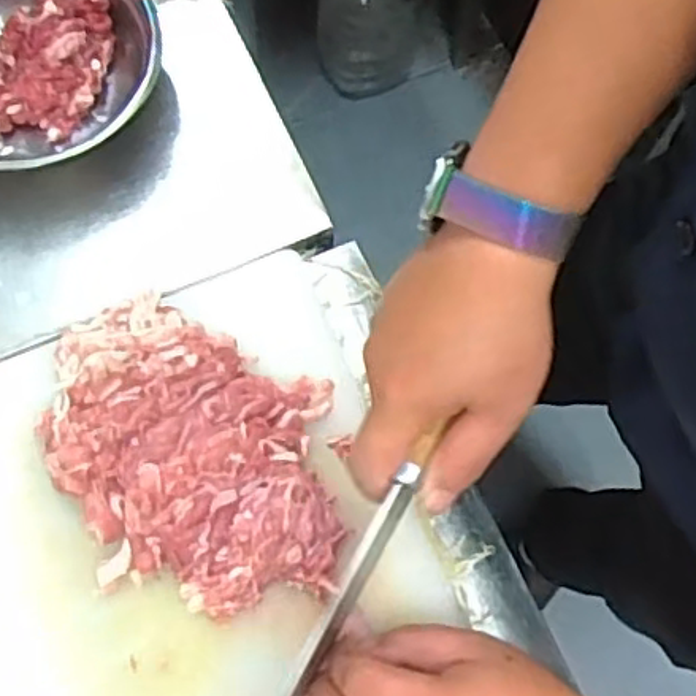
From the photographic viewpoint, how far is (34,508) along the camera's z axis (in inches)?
19.62

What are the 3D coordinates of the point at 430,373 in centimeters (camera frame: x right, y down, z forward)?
(3.6, 1.1, 39.0)

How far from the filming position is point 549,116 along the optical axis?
358mm

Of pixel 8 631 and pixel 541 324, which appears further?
pixel 8 631

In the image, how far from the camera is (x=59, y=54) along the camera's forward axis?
1.844 ft

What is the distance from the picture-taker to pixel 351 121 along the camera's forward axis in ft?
4.760

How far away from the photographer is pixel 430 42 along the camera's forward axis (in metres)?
1.484

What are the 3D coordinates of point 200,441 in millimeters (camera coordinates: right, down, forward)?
(-81, 51, 489)

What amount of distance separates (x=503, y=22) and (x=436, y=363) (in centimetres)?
130.9

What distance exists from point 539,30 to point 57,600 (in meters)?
0.382

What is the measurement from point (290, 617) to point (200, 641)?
5.0 centimetres

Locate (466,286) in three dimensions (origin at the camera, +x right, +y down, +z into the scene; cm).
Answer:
(5.1, -2.7, 38.2)

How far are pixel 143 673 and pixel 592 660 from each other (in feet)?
2.911

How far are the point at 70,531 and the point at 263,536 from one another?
0.358 ft

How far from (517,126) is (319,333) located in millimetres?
219

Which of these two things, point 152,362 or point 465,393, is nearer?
point 465,393

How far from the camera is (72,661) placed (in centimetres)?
48.6

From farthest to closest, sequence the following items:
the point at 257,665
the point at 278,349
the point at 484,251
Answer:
1. the point at 278,349
2. the point at 257,665
3. the point at 484,251

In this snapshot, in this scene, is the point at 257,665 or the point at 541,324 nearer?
the point at 541,324

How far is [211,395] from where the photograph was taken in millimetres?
501

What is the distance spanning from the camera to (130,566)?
1.611 feet

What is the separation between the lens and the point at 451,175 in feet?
1.252

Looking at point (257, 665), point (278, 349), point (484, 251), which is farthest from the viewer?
point (278, 349)
